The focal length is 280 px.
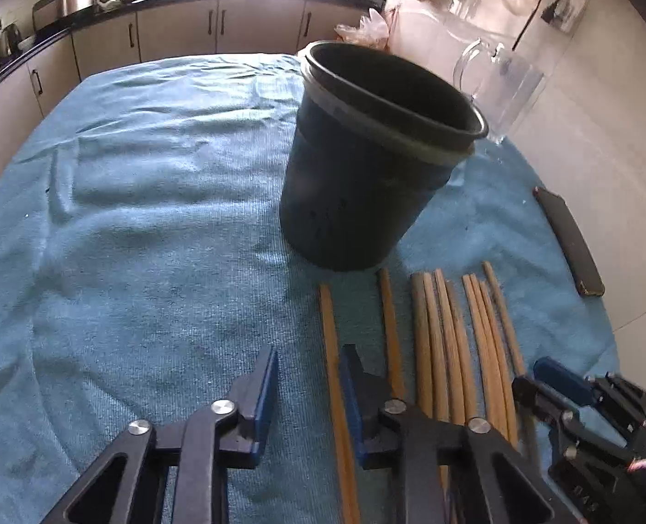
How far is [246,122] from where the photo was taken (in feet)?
0.714

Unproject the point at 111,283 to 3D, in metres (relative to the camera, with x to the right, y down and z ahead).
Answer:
(-0.113, 0.010, 0.121)

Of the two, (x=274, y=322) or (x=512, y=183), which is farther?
(x=512, y=183)

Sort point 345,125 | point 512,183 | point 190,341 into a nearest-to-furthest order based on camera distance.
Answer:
point 345,125 < point 190,341 < point 512,183

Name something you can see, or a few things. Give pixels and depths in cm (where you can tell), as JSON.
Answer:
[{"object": "clear glass pitcher", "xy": [504, 89]}, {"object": "dark round holder", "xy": [357, 195], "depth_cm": 10.9}, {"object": "black phone", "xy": [569, 245]}]

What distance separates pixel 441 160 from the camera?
0.091 meters

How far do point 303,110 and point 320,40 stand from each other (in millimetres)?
1295

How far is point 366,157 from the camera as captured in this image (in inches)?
3.66

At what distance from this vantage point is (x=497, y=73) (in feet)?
0.898

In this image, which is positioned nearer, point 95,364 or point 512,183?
point 95,364

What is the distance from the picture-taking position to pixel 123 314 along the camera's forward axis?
11.5cm

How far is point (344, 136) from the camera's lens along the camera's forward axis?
0.090 metres

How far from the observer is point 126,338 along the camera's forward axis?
0.358 ft

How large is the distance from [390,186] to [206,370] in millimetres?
111

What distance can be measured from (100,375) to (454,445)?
14.8 cm

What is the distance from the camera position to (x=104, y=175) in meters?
0.157

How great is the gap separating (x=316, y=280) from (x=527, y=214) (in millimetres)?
268

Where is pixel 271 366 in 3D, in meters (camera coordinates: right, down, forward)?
(-0.020, 0.040, 0.102)
